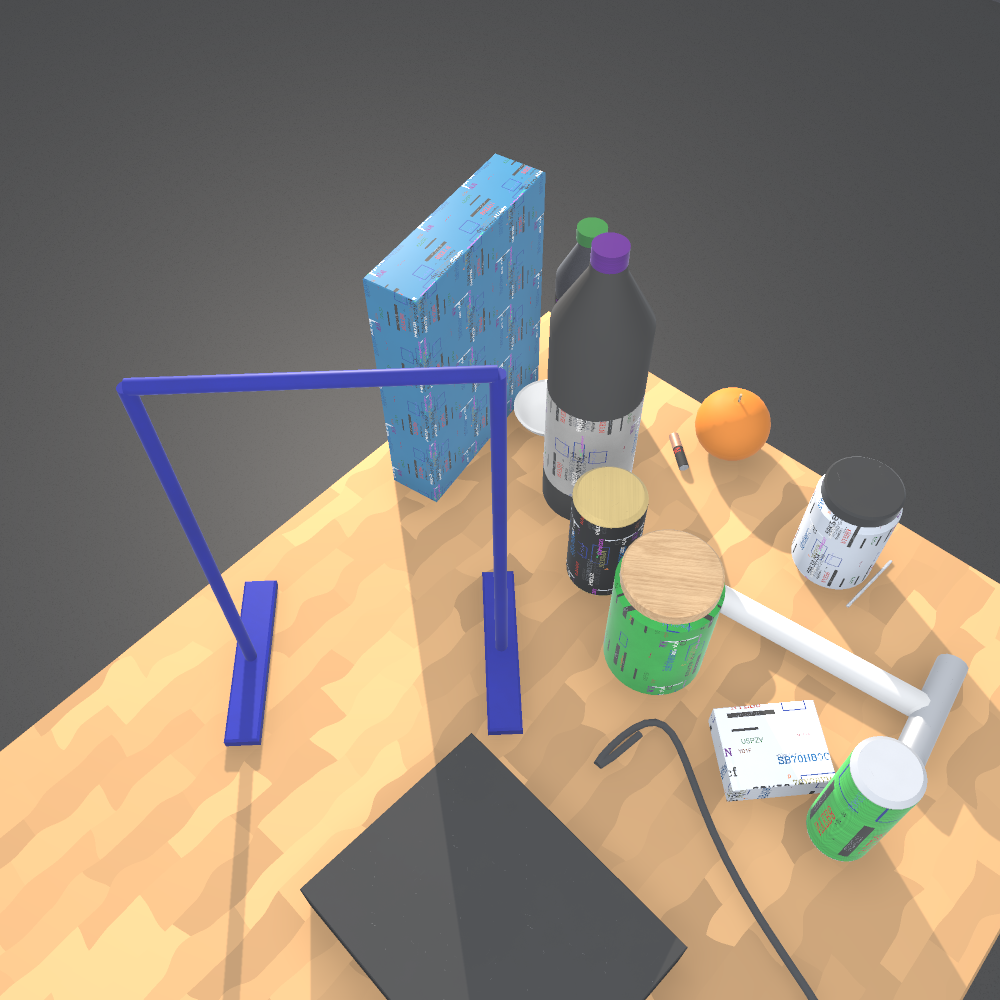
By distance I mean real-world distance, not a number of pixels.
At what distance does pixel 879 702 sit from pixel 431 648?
400mm

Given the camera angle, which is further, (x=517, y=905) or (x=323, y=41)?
(x=323, y=41)

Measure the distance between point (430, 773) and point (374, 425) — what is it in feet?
4.775

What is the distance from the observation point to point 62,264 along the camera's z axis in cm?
248.1

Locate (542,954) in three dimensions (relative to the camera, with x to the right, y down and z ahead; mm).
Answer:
(30, 324, 692)

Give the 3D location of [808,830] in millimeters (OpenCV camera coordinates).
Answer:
(248, 266, 783)

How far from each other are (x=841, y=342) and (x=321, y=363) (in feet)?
4.019

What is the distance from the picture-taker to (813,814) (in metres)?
0.770

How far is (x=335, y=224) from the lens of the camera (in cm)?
256.7

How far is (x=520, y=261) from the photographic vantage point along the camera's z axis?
90.3 cm

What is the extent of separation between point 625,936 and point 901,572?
449 mm

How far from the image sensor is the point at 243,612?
0.899 meters

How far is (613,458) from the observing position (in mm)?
892

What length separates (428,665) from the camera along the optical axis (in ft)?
2.886

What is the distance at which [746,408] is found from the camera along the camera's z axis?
96.6cm

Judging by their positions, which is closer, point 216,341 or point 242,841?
point 242,841

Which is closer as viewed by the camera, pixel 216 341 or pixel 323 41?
pixel 216 341
